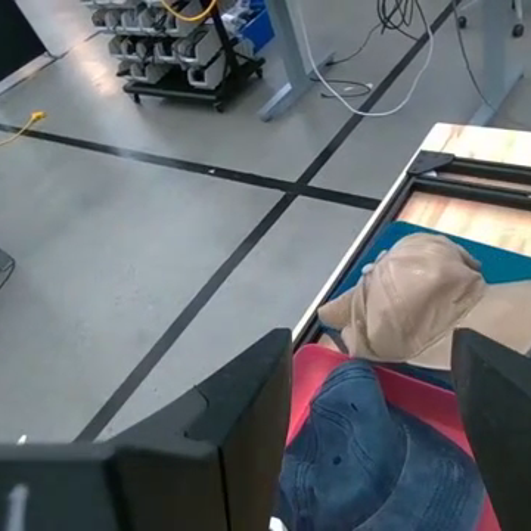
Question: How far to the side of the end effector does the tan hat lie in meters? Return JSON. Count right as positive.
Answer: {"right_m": 0.075}

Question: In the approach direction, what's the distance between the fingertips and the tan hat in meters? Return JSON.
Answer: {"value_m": 0.331}

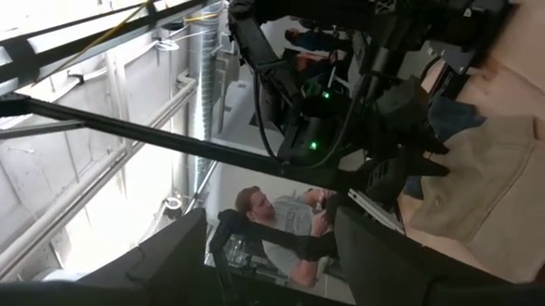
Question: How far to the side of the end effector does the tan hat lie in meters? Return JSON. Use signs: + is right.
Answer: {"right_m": 0.264}

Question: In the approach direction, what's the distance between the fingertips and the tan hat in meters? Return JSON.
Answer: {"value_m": 0.213}

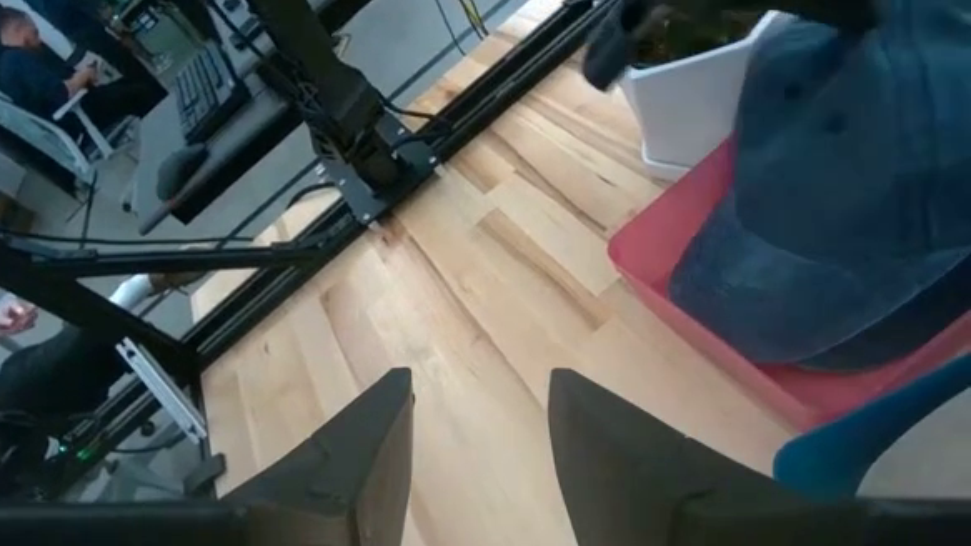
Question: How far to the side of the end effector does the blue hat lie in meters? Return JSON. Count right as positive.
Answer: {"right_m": 0.214}

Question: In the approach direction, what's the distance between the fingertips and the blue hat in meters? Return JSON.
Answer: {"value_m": 0.200}

